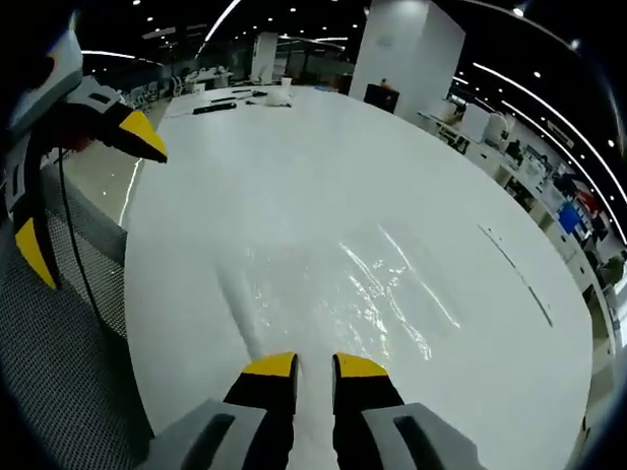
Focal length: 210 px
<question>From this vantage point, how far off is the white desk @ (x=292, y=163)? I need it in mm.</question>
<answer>Roughly 370 millimetres.</answer>
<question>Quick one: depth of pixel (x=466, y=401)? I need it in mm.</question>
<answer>That's 124 millimetres.</answer>
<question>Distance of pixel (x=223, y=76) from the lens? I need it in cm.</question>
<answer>Approximately 320 centimetres.</answer>
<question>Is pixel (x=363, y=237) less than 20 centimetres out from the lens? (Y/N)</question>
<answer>N</answer>
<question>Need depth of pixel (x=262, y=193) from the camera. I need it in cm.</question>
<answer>The depth is 29 centimetres.</answer>
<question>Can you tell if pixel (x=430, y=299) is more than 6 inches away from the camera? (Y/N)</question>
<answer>Y</answer>
